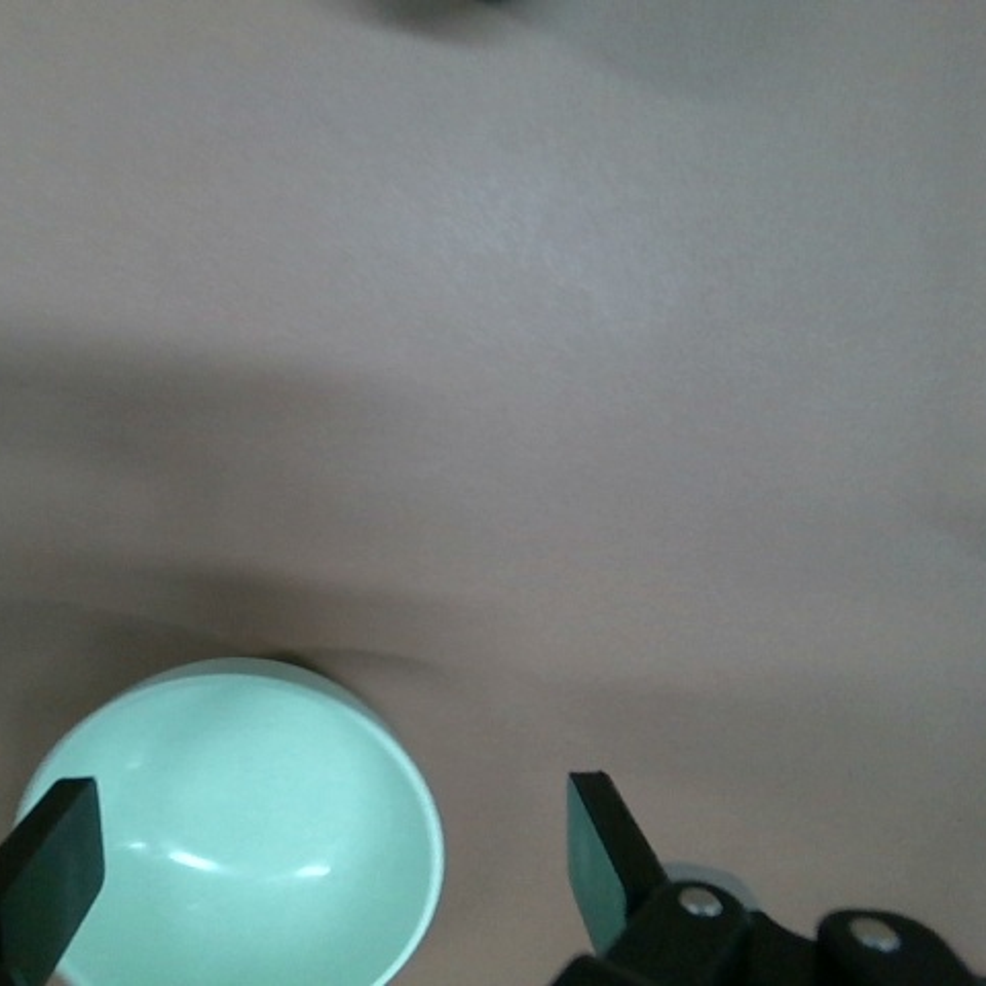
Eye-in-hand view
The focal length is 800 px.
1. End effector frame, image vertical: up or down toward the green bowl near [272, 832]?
Down.
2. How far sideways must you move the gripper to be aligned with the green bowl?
3.1 cm left.
